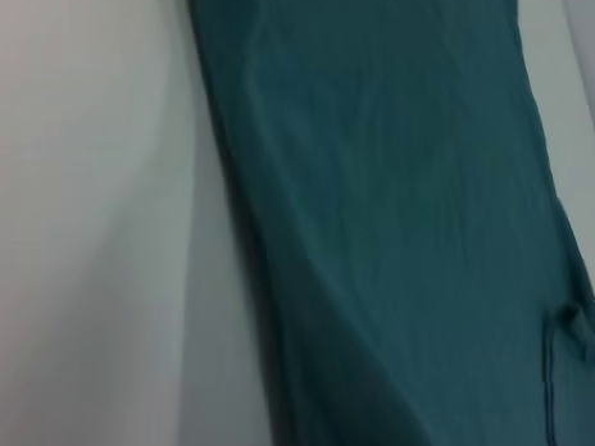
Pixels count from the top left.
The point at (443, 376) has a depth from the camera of 14 inches.
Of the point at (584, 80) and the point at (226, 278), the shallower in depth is the point at (226, 278).
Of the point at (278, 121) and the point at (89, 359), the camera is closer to the point at (89, 359).
